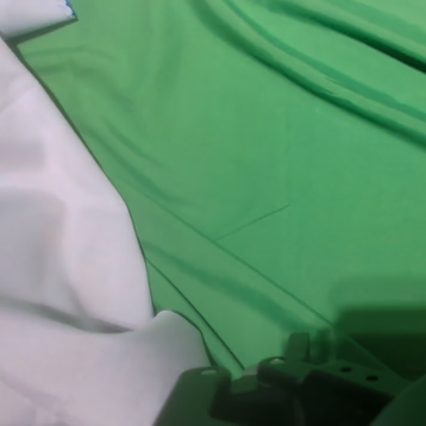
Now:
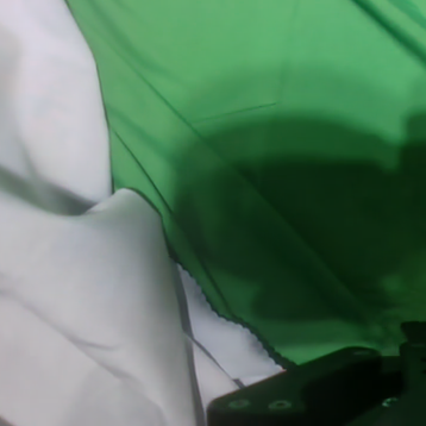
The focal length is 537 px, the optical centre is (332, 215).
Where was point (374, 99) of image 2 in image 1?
[373, 182]
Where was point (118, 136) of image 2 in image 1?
[154, 266]
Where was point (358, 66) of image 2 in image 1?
[352, 156]
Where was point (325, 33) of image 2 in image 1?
[316, 137]
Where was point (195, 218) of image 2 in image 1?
[233, 328]
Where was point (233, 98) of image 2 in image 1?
[248, 209]
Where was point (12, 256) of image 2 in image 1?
[61, 377]
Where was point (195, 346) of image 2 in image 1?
out of view
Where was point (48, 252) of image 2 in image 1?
[93, 369]
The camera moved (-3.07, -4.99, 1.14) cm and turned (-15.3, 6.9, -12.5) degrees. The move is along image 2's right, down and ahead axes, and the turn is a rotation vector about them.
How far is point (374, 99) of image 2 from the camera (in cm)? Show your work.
In image 1: (373, 182)
Lens distortion: small
With the camera's turn undone = (373, 182) rotated by (15.3, -6.9, 12.5) degrees = (332, 37)
Disparity in y = 37 − 99 = -62 px
Pixels from centre = 37 − 215 = -178 px
Depth = (focal length × move down − pixels from centre × move ahead) / disparity = (537 × (-4.99) − (-178) × 1.14) / (-62) = (-2679.63 − (-202.92)) / (-62) = -2476.71 / (-62) = 39.9 cm
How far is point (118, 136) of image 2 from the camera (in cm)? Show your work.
In image 1: (154, 266)
Lens distortion: small
With the camera's turn undone = (154, 266) rotated by (15.3, -6.9, 12.5) degrees = (83, 71)
Disparity in y = 71 − 136 = -65 px
Pixels from centre = 71 − 215 = -144 px
Depth = (focal length × move down − pixels from centre × move ahead) / disparity = (537 × (-4.99) − (-144) × 1.14) / (-65) = (-2679.63 − (-164.16)) / (-65) = -2515.47 / (-65) = 38.7 cm
